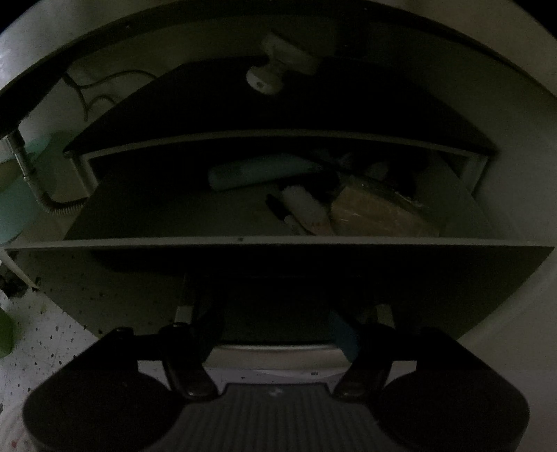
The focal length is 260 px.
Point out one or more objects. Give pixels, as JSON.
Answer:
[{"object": "pale green tube", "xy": [258, 172]}, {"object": "drawer", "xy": [279, 242]}, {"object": "white brush", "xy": [305, 209]}, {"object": "yellow sponge", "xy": [376, 209]}]

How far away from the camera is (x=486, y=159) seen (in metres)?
0.200

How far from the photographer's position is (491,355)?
23.0 cm

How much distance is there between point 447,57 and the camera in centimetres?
21.6

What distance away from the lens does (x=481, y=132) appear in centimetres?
20.6

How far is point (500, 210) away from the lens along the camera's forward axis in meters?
0.200

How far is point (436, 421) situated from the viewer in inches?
1.58

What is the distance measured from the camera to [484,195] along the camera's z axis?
0.726 ft

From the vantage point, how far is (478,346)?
0.260 m
